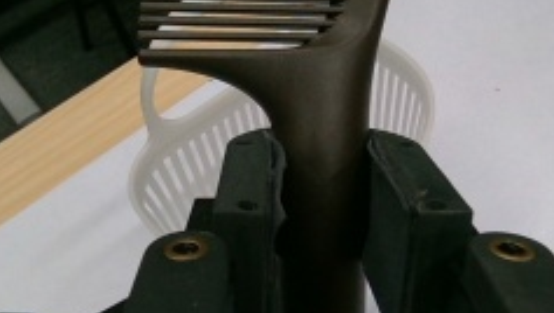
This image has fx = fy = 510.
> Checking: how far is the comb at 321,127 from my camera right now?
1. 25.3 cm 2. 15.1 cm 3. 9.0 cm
3
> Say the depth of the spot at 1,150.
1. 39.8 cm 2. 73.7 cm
1
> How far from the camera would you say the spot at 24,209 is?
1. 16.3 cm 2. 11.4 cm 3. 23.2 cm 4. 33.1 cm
4
